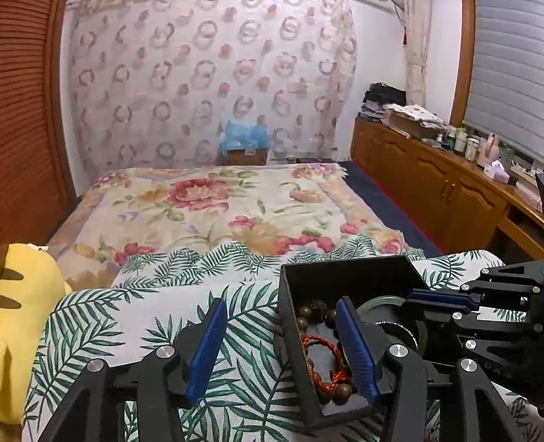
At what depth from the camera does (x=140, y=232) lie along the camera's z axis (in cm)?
77.6

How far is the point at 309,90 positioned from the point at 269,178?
42.92 inches

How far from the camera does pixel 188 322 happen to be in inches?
8.26

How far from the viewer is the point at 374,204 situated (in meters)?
1.060

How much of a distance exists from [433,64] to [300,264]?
2.259m

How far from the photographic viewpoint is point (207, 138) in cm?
185.8

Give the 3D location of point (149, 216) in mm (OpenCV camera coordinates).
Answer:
(-461, -22, 864)

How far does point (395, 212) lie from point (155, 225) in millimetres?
977

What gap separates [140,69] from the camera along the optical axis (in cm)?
141.3

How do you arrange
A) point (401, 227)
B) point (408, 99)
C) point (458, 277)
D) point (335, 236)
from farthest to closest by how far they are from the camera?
point (408, 99) > point (401, 227) > point (335, 236) > point (458, 277)

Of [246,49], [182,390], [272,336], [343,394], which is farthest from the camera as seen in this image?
[246,49]

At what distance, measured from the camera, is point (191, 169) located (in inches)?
49.16

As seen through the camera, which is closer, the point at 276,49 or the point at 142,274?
the point at 142,274

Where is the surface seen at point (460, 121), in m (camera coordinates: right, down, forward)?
(1.422, -0.803, 1.401)

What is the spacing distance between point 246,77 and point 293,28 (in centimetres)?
56.1

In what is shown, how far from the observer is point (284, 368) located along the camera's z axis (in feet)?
0.587

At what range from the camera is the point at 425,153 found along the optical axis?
1350 millimetres

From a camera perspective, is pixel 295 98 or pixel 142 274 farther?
pixel 295 98

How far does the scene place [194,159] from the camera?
1.908m

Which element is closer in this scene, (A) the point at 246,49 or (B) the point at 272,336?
(B) the point at 272,336

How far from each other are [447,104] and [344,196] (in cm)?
135.7

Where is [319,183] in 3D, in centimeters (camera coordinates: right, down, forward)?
(22.9, -18.3, 120.4)

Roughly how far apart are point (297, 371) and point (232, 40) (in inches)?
79.23
